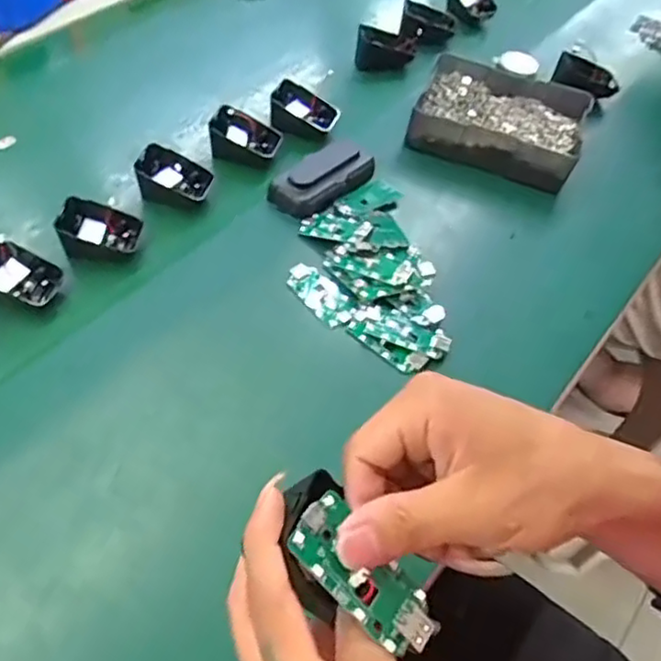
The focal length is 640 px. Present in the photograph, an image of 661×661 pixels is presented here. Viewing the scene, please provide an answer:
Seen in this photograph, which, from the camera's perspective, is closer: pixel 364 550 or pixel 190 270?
pixel 364 550

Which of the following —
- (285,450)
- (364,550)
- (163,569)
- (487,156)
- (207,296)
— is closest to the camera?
(364,550)

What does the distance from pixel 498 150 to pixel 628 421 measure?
620 mm

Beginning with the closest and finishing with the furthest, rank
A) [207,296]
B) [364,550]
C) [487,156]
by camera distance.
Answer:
1. [364,550]
2. [207,296]
3. [487,156]

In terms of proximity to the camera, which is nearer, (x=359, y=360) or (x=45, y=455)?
(x=45, y=455)

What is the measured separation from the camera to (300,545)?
0.835ft

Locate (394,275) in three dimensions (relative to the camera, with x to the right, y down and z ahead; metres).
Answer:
(0.050, -0.044, 0.517)

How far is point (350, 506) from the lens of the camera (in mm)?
273

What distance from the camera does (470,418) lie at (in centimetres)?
27.1

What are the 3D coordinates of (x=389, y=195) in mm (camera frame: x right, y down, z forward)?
(54, -127, 598)

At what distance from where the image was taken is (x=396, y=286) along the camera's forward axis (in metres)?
0.516

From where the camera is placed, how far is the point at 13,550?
14.62 inches

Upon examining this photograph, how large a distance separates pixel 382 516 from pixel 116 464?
22.9cm

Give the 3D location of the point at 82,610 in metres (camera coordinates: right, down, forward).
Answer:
(-0.146, 0.164, 0.370)

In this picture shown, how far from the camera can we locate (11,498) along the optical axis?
1.287ft

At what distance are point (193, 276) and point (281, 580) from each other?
1.117ft

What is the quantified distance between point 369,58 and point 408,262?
328 mm

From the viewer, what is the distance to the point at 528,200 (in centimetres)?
64.3

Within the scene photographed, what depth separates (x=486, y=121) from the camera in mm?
688

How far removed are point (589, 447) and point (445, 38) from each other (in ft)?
2.141

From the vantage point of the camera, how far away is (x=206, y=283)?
53.4cm

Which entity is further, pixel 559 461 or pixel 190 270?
pixel 190 270

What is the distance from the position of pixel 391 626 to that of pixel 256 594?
55mm
